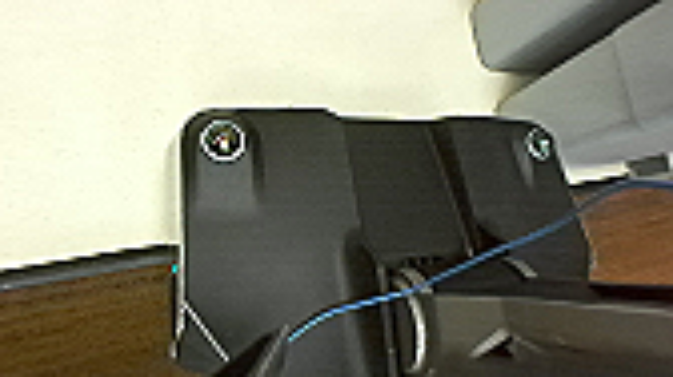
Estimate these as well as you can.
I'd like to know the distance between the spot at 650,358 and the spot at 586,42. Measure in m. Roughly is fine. 0.88 metres
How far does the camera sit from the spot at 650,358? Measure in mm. 214 millimetres
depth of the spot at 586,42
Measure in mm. 860 millimetres
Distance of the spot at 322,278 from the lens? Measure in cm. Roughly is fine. 44 centimetres
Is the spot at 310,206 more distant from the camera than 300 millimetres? yes
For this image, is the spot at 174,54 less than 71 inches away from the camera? yes
